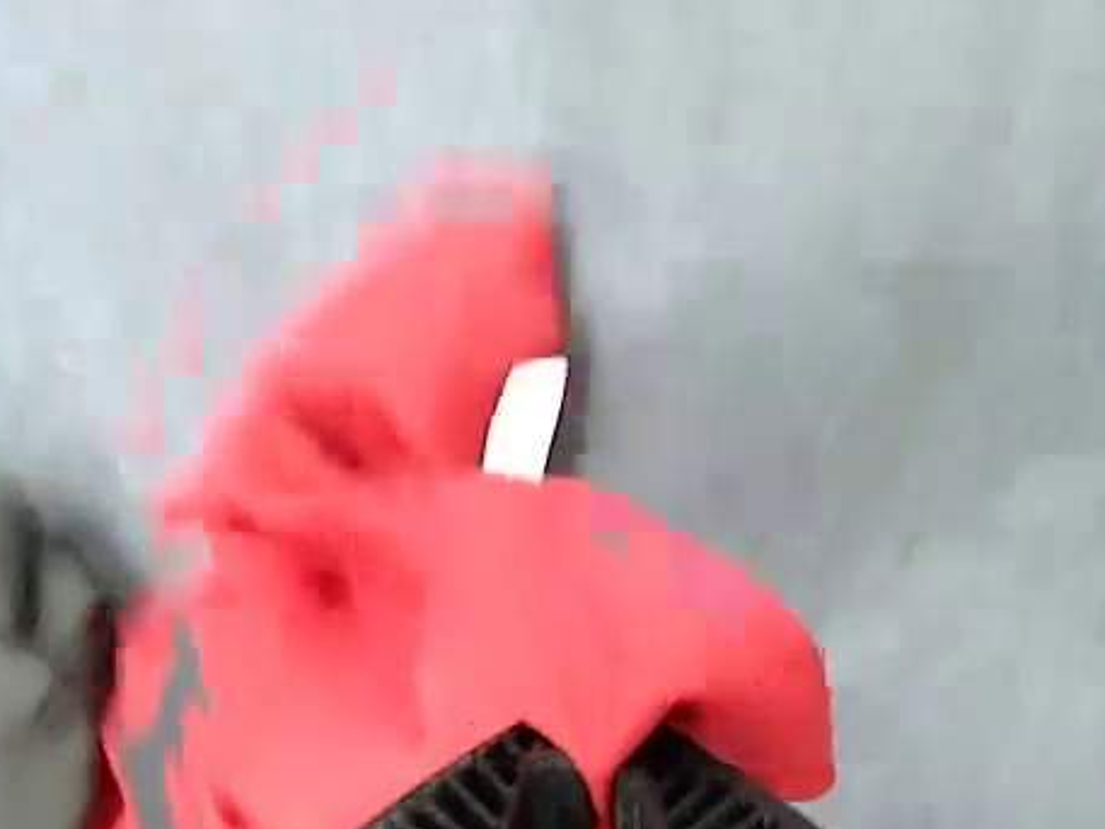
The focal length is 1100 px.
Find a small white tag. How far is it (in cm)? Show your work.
Position in the image: (525, 419)
Edges: (496, 406), (557, 422)
Span in pixels = sqrt((557 - 496)^2 + (422 - 406)^2) = 63 px
Real span: about 1.6 cm
Distance = focal length * real span / span in pixels = 1100 * 1.6 / 63 = 27.9 cm
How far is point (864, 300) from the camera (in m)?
0.286
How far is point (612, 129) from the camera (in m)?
0.298
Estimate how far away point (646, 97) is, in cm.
29.5
